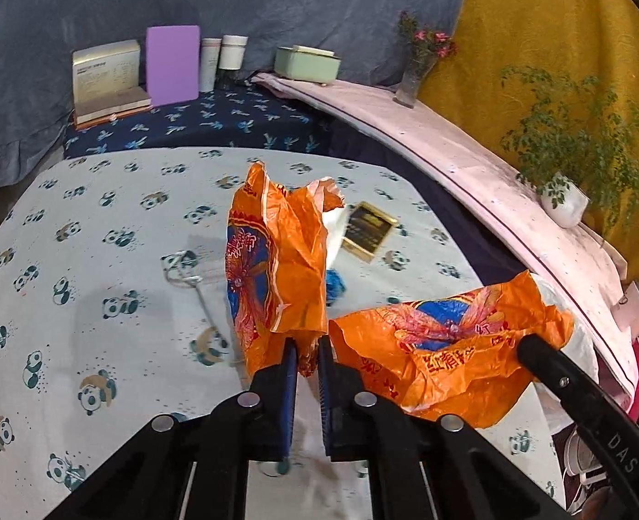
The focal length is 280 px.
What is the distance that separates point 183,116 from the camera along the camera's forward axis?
56.2 cm

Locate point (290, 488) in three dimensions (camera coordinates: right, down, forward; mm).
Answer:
(-17, 145, 136)

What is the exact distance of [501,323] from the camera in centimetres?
14.6

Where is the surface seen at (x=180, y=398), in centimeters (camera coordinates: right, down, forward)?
(-9.5, 9.4, 15.9)

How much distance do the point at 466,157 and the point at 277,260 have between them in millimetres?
765

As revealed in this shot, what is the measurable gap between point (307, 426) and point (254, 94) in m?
0.947

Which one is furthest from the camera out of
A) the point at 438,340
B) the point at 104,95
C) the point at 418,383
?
the point at 104,95

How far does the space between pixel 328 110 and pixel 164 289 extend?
636 mm

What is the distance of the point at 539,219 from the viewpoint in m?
0.560

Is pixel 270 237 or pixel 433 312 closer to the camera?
pixel 270 237

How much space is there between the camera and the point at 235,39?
26.50 inches

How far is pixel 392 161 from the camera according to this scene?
2.364 ft

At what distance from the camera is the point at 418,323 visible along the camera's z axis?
0.512 ft

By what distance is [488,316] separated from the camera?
0.153 m

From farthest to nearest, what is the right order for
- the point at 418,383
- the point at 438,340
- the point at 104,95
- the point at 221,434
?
the point at 104,95
the point at 438,340
the point at 418,383
the point at 221,434

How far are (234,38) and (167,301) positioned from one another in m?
0.892

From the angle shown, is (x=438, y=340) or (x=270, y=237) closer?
(x=270, y=237)

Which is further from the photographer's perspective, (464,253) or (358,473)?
(464,253)

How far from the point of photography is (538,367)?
110 mm

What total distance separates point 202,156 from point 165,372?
328 millimetres

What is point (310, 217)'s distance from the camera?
12.1 centimetres

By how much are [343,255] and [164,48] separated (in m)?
0.735

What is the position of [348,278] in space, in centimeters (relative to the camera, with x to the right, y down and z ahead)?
(2.9, 1.8, 27.8)
